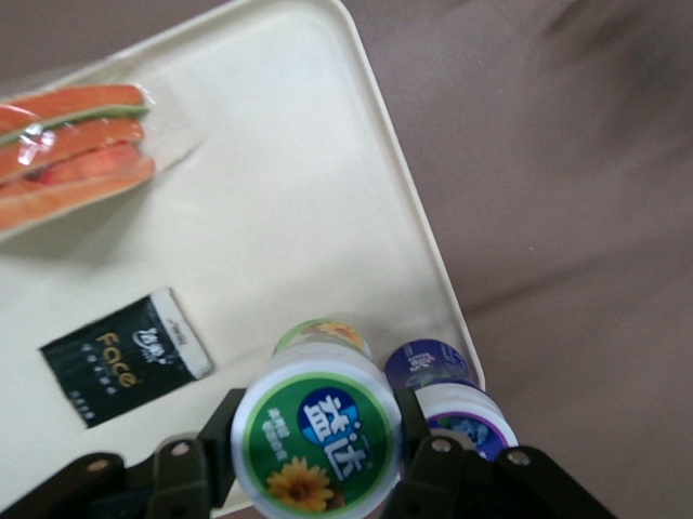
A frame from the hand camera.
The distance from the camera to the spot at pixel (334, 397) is five inches.
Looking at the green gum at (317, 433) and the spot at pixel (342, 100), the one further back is the spot at pixel (342, 100).
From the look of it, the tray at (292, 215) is nine inches from the camera.
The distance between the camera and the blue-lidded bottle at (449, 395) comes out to seven inches.
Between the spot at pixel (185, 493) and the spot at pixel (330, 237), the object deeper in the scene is the spot at pixel (330, 237).
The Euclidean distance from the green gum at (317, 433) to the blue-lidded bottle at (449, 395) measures three inches.
